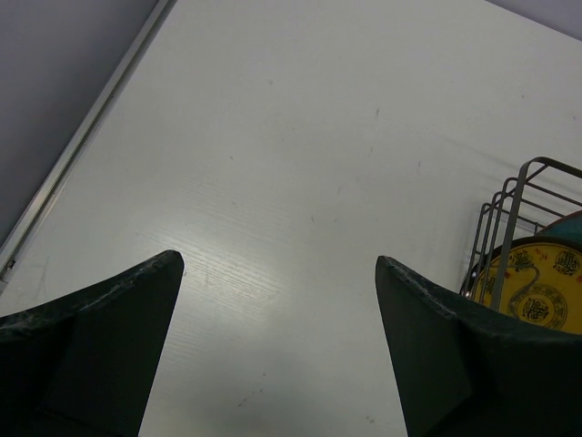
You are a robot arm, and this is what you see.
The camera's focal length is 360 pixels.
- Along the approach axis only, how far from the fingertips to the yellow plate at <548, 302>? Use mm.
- About 75 mm along the axis.
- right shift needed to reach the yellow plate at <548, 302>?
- yes
